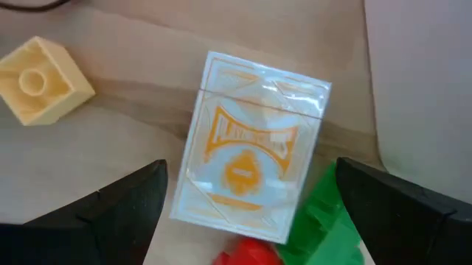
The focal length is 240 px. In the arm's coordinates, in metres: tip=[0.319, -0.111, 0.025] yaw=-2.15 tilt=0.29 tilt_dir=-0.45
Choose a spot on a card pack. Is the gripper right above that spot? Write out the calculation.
Card pack: at (251, 151)
Where the gripper would land: (256, 163)
Gap right in the picture ~ -0.002 m
Gap up in the picture ~ 0.007 m
Picture right, in the arm's axes = (cos(yaw), sin(yaw)) = (cos(-2.15), sin(-2.15)) = (-0.547, -0.837)
Picture up, in the arm's axes = (-sin(yaw), cos(yaw)) = (0.837, -0.547)
Move = gap right * picture right + gap up * picture up = -0.002 * (-0.547, -0.837) + 0.007 * (0.837, -0.547) = (0.007, -0.002) m
Goal = tip + move = (0.319, -0.111) + (0.007, -0.002) = (0.326, -0.113) m
Distance to move = sqrt(0.007**2 + (-0.002)**2) = 0.007 m
Lined up (within 0.02 m)? 0.007 < 0.02, so yes
